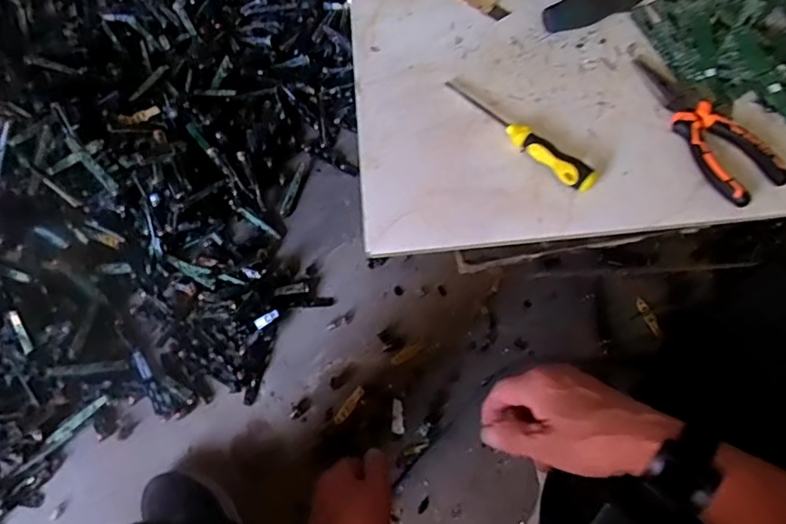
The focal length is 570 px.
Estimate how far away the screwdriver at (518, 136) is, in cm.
51.8
